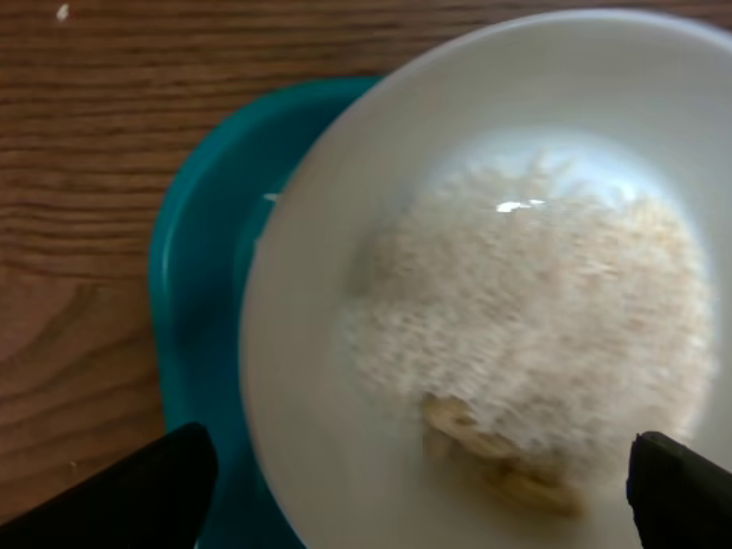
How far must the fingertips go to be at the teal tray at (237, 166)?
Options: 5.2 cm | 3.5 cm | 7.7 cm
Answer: 7.7 cm
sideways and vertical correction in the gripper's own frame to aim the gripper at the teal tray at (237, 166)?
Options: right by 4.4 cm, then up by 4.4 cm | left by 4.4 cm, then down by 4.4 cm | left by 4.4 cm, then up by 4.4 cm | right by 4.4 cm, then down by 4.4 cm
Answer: left by 4.4 cm, then up by 4.4 cm
